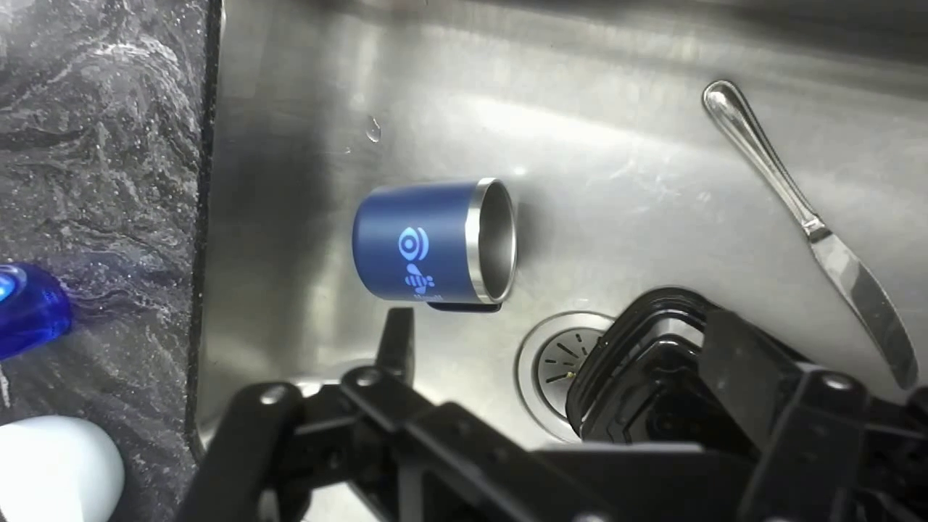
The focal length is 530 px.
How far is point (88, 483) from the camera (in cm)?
44.2
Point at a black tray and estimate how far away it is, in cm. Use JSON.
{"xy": [652, 395], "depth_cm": 36.9}
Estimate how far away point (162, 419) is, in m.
0.44
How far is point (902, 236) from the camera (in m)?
0.33
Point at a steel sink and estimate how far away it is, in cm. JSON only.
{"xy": [616, 180], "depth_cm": 39.4}
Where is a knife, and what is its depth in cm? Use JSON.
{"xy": [779, 170], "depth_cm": 34.4}
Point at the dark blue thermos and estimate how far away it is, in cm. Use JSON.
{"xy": [435, 243], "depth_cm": 37.6}
